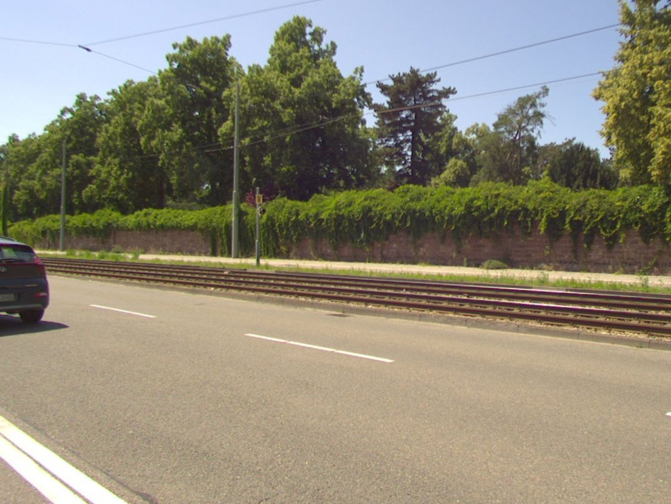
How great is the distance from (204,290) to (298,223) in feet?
45.1

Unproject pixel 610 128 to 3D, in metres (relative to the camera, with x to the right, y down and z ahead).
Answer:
(9.77, -4.25, 19.13)

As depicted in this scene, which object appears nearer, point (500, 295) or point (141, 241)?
point (500, 295)

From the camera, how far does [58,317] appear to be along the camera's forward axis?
11730 mm

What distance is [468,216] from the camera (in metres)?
23.3

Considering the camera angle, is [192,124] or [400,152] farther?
[400,152]

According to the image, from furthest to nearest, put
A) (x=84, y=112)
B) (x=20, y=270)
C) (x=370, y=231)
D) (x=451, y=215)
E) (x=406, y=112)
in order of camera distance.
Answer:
(x=84, y=112), (x=406, y=112), (x=370, y=231), (x=451, y=215), (x=20, y=270)

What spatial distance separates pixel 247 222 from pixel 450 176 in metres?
42.3

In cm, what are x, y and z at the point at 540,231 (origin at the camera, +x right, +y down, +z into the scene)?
(800, -75, 2144)

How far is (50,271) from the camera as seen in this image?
10.2 meters

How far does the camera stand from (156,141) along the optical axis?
149 feet

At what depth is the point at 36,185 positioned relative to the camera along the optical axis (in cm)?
7245

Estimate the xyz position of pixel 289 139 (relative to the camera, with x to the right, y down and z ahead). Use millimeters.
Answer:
(-2679, -6511, 34195)

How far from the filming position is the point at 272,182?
42137 mm

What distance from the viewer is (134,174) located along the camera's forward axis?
5208 cm

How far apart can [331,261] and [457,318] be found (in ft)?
62.6

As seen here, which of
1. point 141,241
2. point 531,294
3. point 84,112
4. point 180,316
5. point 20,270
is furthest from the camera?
point 84,112

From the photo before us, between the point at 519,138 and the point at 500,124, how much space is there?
4.55 metres

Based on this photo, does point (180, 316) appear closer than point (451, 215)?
Yes

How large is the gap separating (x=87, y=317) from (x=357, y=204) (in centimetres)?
1778

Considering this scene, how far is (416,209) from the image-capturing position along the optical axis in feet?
83.1

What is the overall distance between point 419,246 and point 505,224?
4641 mm

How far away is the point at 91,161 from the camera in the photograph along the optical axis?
181 feet
